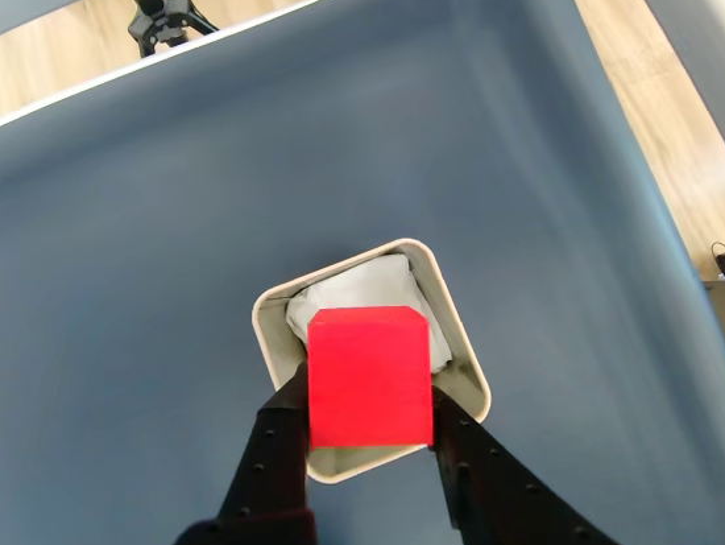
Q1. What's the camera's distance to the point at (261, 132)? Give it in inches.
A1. 7.9

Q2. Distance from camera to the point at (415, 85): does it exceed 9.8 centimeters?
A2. yep

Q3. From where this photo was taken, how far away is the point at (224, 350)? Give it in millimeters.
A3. 199

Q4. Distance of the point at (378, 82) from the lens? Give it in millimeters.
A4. 203

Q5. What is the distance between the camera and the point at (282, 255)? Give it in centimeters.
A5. 20.2

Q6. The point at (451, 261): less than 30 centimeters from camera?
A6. yep

